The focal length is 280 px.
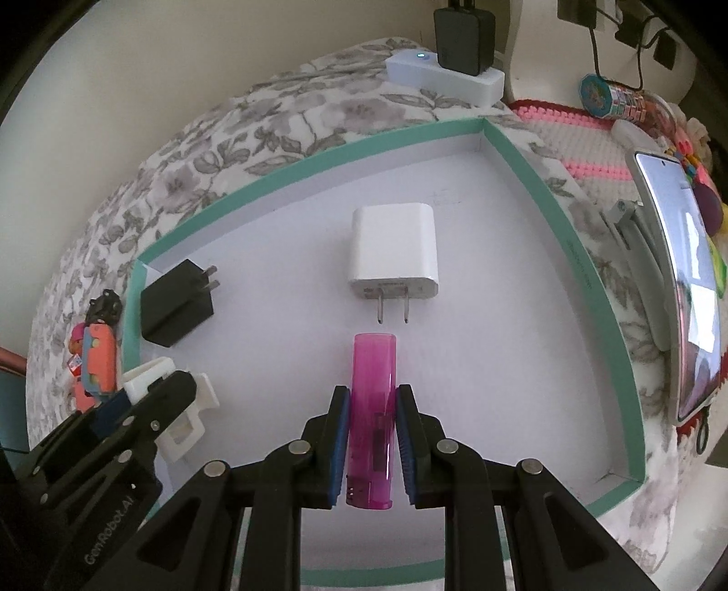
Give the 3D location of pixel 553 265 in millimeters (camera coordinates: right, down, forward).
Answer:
(105, -31, 131)

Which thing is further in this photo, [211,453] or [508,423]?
[211,453]

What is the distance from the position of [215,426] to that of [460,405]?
0.471ft

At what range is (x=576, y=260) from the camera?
0.111m

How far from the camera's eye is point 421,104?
0.195 m

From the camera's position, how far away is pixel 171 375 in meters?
0.116

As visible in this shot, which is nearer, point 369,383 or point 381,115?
point 369,383

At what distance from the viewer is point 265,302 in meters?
0.163

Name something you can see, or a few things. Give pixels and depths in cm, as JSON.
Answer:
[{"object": "white charger", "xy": [392, 252], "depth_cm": 12.4}, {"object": "pink lighter", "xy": [371, 409], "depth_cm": 11.5}]

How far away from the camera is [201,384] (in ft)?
0.449

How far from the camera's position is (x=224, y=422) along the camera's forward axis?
14.7 cm

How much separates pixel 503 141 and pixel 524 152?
45mm

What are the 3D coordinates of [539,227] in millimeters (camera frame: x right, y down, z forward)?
(99, -54, 134)

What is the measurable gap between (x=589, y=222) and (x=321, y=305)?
7.28 inches

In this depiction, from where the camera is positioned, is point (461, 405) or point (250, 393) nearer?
point (461, 405)

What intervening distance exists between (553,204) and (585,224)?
0.050 metres

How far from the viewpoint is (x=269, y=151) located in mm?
214

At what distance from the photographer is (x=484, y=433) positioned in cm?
11.8
